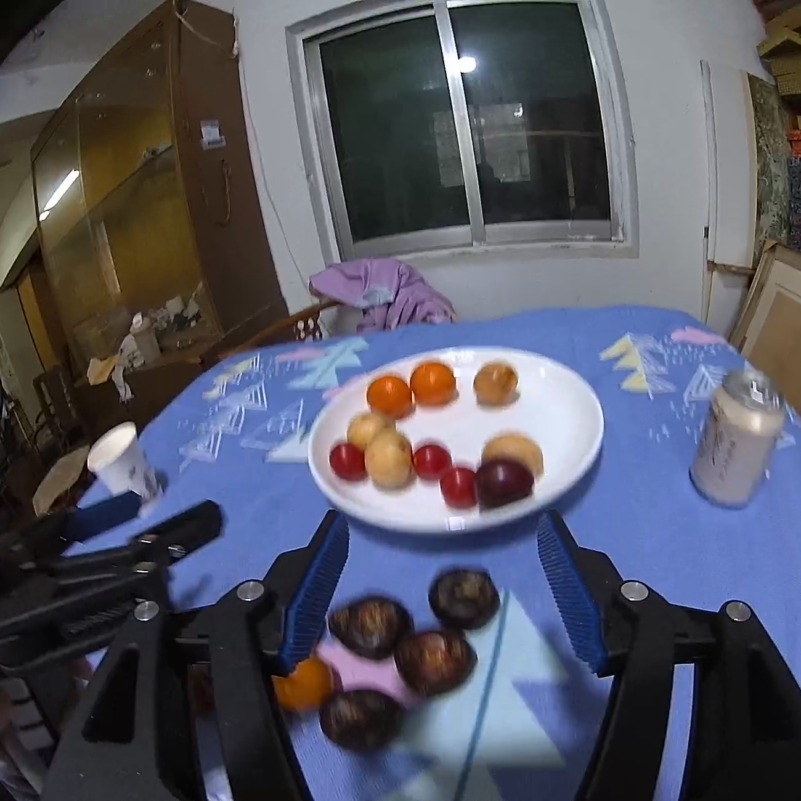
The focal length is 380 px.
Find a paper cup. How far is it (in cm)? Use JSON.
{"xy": [126, 477], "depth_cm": 28.5}
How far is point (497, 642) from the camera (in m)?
0.19
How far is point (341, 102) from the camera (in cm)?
106.9
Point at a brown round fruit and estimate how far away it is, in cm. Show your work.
Pixel: (495, 385)
Edges: (473, 383), (517, 383)
Apparent span = 517 - 473 = 44 px
True span ≈ 4.2 cm
Depth = focal length · true span / apparent span = 380 · 4.2 / 44 = 36.3 cm
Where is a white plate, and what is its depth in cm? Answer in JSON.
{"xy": [557, 407], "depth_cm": 35.0}
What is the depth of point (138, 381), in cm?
104.7
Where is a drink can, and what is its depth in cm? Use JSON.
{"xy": [745, 421], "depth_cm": 19.4}
